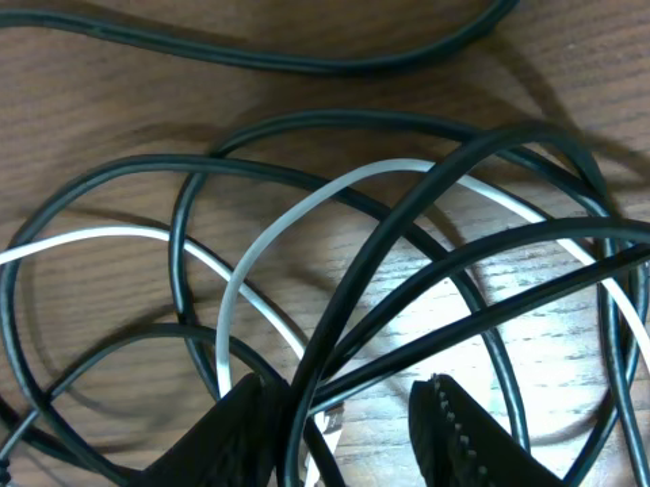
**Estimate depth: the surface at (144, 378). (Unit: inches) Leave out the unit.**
6.3

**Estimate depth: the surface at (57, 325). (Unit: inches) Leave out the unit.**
6.3

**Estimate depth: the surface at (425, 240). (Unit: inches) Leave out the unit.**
4.7

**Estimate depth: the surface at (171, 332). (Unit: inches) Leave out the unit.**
5.8

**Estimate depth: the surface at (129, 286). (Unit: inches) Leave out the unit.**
5.9

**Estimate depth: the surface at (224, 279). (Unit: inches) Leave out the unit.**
5.6

